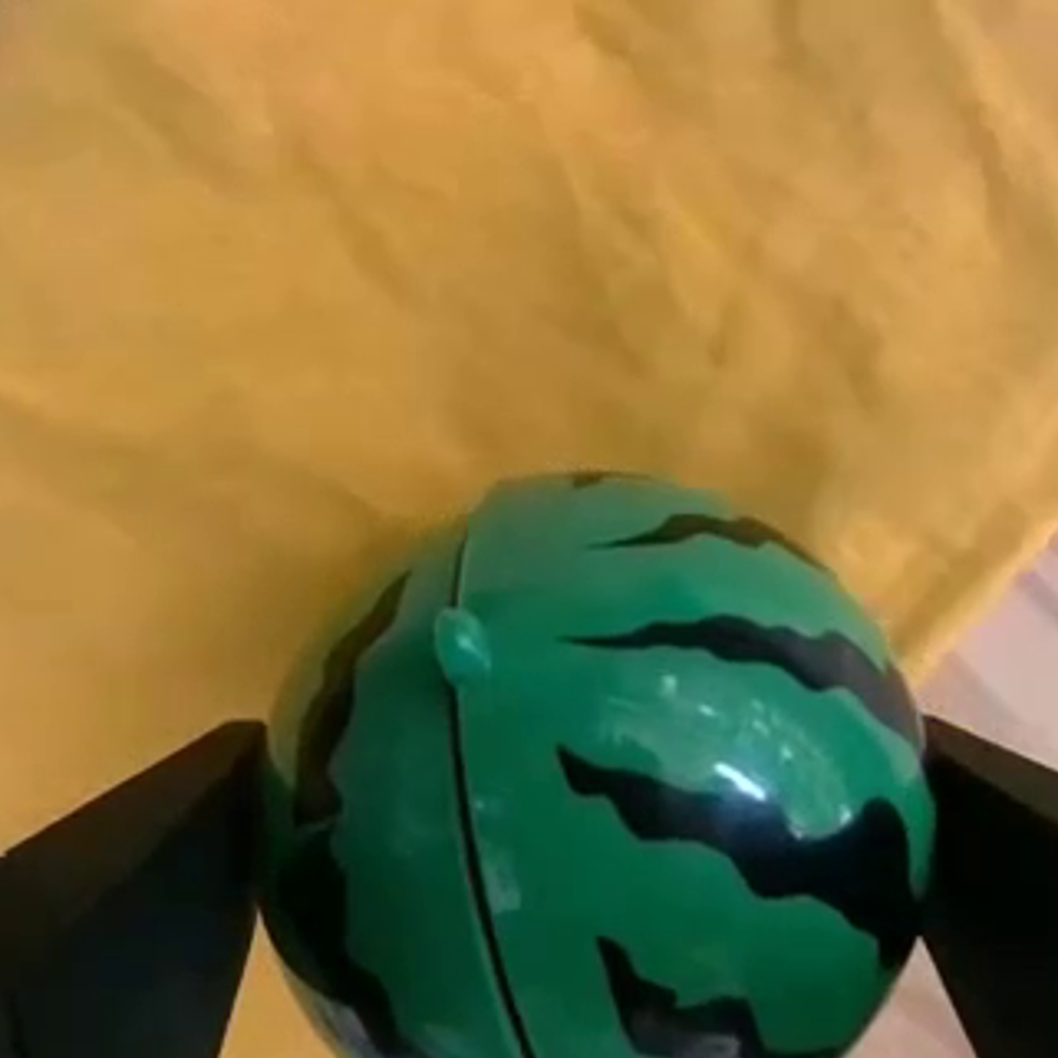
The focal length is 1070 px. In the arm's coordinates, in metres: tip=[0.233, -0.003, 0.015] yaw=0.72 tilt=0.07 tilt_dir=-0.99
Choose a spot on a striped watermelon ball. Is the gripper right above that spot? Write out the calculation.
Striped watermelon ball: pixel (591, 809)
Going straight down, the gripper lands at: (593, 763)
Error right in the picture ≈ -0.003 m
Error up in the picture ≈ 0.016 m (measured in the arm's xy plane; from this camera angle, the point appears below the landing spot)
Picture right, in the arm's axes = (cos(yaw), sin(yaw)) = (cos(0.72), sin(0.72)) = (0.752, 0.659)
Picture up, in the arm's axes = (-sin(yaw), cos(yaw)) = (-0.659, 0.752)
Move = error right × picture right + error up × picture up = -0.003 × (0.752, 0.659) + 0.016 × (-0.659, 0.752) = (-0.013, 0.010) m
Target = tip + move = (0.233, -0.003) + (-0.013, 0.010) = (0.220, 0.007) m
Distance to move = √((-0.013)² + 0.010²) = 0.016 m
Lined up (within 0.02 m)? 0.016 < 0.02, so yes
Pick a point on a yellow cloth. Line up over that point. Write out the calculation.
Yellow cloth: pixel (400, 285)
Going straight down, the gripper lands at: (593, 763)
Error right in the picture ≈ -0.020 m
Error up in the picture ≈ 0.044 m
Picture right, in the arm's axes = (cos(yaw), sin(yaw)) = (cos(0.72), sin(0.72)) = (0.752, 0.659)
Picture up, in the arm's axes = (-sin(yaw), cos(yaw)) = (-0.659, 0.752)
Move = error right × picture right + error up × picture up = -0.020 × (0.752, 0.659) + 0.044 × (-0.659, 0.752) = (-0.044, 0.020) m
Target = tip + move = (0.233, -0.003) + (-0.044, 0.020) = (0.189, 0.017) m
Distance to move = √((-0.044)² + 0.020²) = 0.048 m
Already lined up (within 0.02 m)? 0.048 ≥ 0.02, so no
